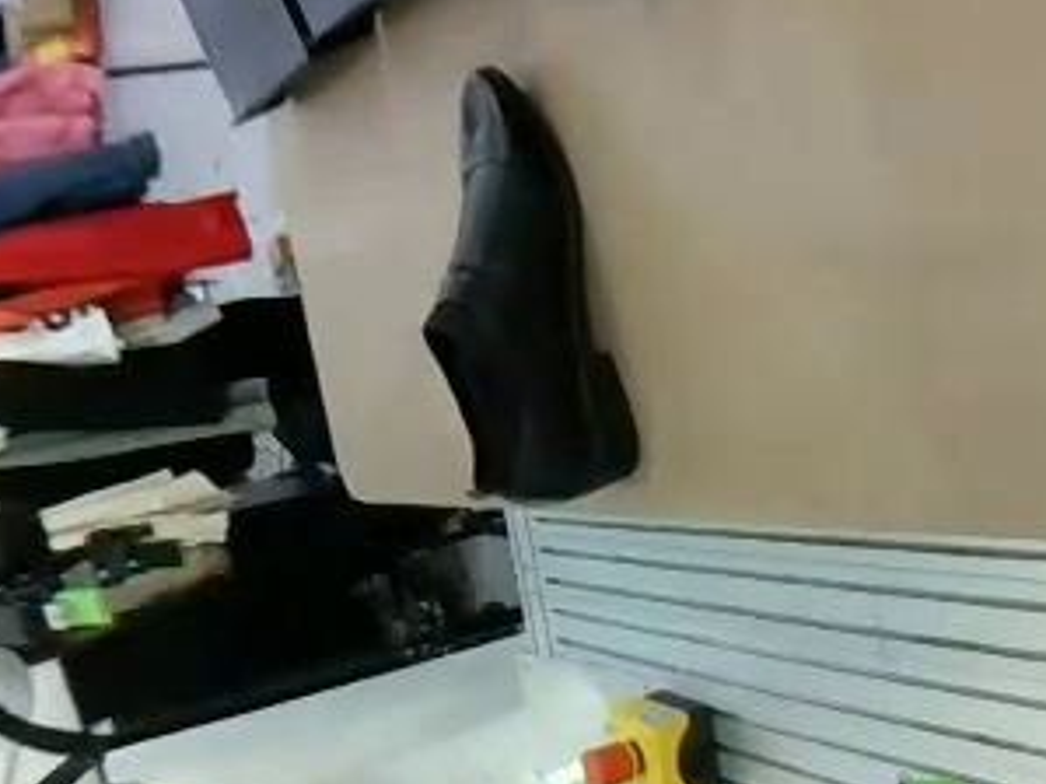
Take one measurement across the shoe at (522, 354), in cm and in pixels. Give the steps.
Physical size ≈ 25.3 cm
Endpoints: (461, 112), (559, 499)
Size in pixels = √((559 - 461)² + (499 - 112)²) = 399 px
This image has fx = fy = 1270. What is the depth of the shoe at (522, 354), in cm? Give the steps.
Depth = focal length · physical size / size in pixels = 1270 · 25.3 / 399 = 80.5 cm
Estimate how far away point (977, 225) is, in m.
0.492
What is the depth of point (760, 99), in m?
0.592
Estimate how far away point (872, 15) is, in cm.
51.2
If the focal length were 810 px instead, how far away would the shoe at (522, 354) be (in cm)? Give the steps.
Depth = focal length · physical size / size in pixels = 810 · 25.3 / 399 = 51.4 cm
